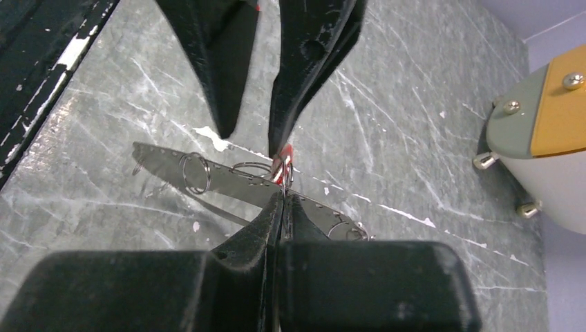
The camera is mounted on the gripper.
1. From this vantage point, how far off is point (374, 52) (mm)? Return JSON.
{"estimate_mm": 425}
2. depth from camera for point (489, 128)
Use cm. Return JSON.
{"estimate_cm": 47.7}
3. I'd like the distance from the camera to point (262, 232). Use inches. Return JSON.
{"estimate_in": 3.7}
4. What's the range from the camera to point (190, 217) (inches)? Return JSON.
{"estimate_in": 10.2}
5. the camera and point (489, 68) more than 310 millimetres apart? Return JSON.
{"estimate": true}
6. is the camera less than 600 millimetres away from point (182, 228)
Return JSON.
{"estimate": true}
